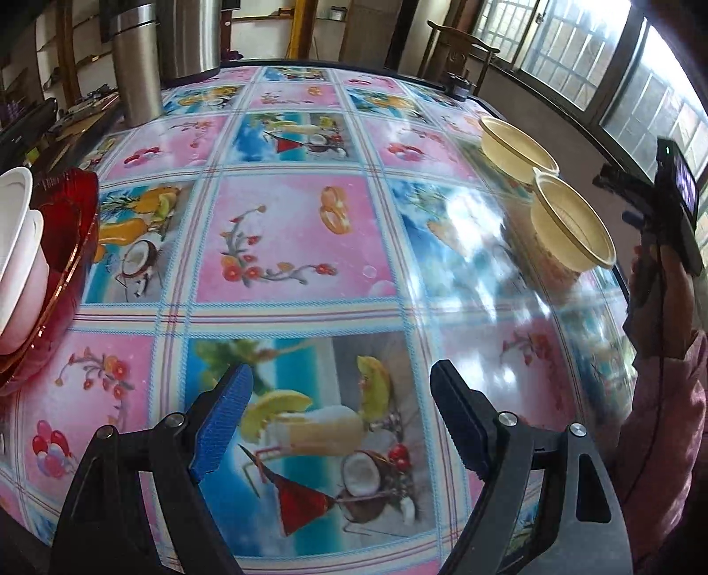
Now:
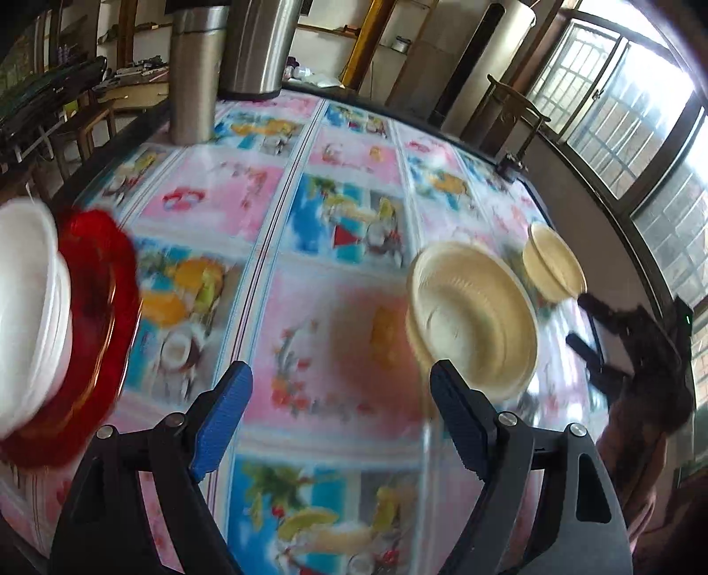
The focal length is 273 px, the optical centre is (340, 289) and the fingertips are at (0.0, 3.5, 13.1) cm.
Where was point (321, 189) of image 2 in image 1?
[262, 120]
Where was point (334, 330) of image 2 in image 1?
[282, 209]
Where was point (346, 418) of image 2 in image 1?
[303, 282]
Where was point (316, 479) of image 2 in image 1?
[278, 351]
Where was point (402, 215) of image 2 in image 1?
[343, 124]
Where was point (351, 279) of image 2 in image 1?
[295, 171]
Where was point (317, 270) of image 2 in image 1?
[262, 171]
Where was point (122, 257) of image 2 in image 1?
[89, 195]
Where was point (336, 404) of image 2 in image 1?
[292, 270]
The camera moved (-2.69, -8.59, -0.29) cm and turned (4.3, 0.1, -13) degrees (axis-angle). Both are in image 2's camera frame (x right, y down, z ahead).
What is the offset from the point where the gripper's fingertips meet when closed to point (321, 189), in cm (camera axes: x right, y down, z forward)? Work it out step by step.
Match in image 1: (262, 120)
Lens distortion: too large to triangulate
Estimated depth: about 29.2 cm
Right of the camera: about -2.1 cm
Down from the camera: about -11.2 cm
Offset = (right, down, depth) - fingertips = (-2.1, -11.2, 29.2) - (0.0, 3.5, 13.1) = (-2.1, -14.7, 16.1) cm
Between the fingers? no
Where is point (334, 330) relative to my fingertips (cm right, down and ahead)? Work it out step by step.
Match in image 1: (282, 209)
Lens distortion: small
With the camera's turn undone = (282, 209) rotated by (-4.3, -0.1, 13) degrees = (300, 220)
Disparity in y = 220 - 330 = -110 px
Pixels from centre = 220 - 289 = -69 px
Depth = (focal length * move down - pixels from centre * move ahead) / disparity = (273 * (-8.59) - (-69) * (-0.29)) / (-110) = (-2345.07 - 20.01) / (-110) = -2365.08 / (-110) = 21.5 cm
Right of the camera = (x - centre x) * depth / focal length = (334 - 340) * 21.5 / 273 = -0.5 cm
Down from the camera = (y - centre y) * depth / focal length = (330 - 289) * 21.5 / 273 = 3.2 cm
Offset = (right, down, depth) - fingertips = (-0.5, 3.2, 21.5) - (0.0, 3.5, 13.1) = (-0.5, -0.3, 8.4) cm
Between the fingers? no
